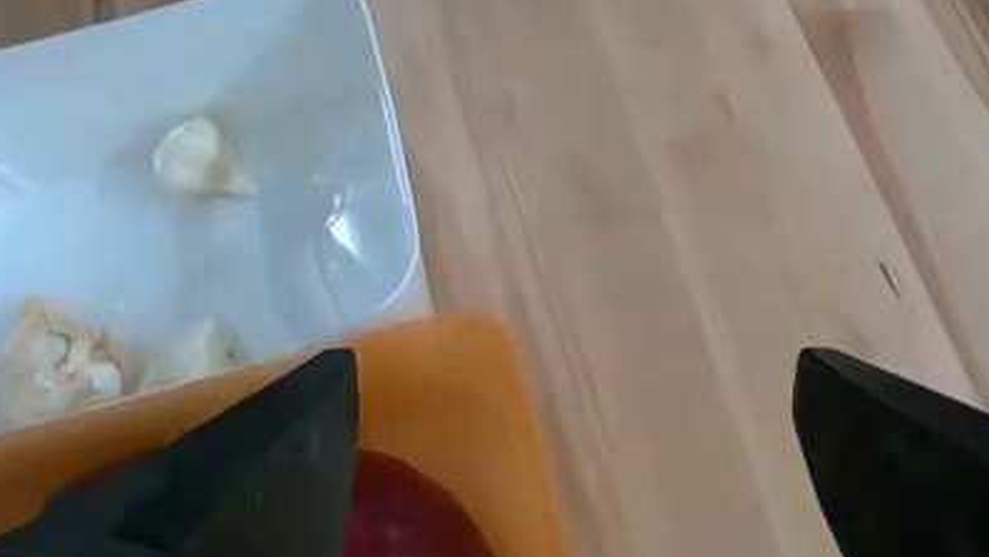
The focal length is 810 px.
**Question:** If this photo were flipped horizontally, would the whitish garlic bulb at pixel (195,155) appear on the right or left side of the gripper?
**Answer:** Right

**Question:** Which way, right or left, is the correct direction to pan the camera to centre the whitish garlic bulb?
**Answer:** Left

